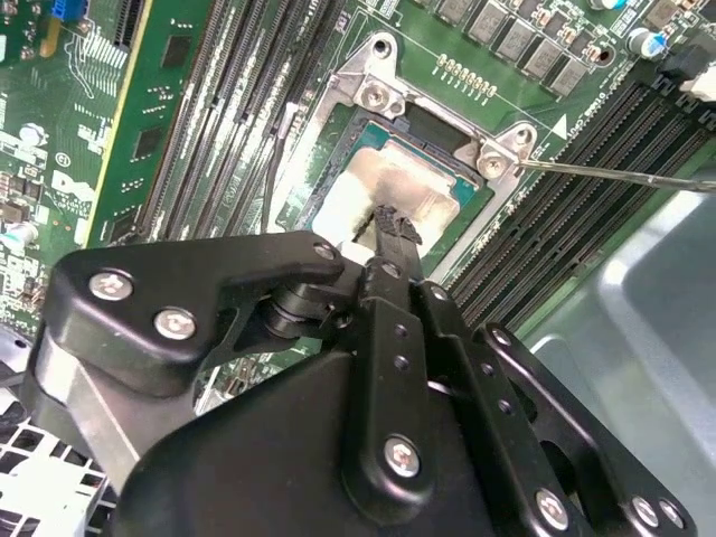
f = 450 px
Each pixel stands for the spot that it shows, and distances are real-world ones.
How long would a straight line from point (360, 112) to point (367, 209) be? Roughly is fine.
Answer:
3 centimeters
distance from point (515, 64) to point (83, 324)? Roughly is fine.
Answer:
14 centimeters
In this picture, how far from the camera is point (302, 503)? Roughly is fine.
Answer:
6 centimeters
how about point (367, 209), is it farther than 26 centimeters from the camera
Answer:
nope
